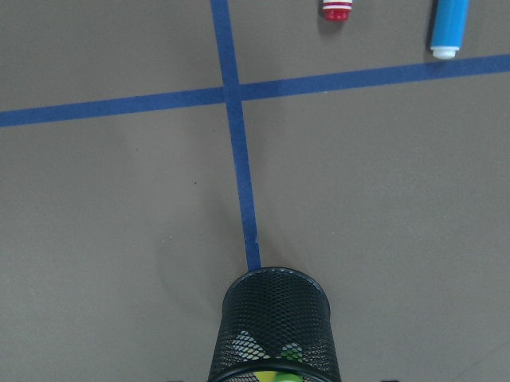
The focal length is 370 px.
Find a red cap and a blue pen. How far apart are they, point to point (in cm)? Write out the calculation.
Red cap: pixel (331, 15), depth ~ 20.4 cm
Blue pen: pixel (440, 45), depth ~ 20.4 cm
Gap in the image plane ~ 6.2 cm
Depth gap = 20.4 - 20.4 = 0.0 cm
Straight-line distance = sqrt(gap in the image plane**2 + depth gap**2) = sqrt(6.2**2 + 0.0**2) = 6.2 cm
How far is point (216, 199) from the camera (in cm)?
25.7
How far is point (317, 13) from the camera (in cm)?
21.3
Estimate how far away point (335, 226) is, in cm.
25.8
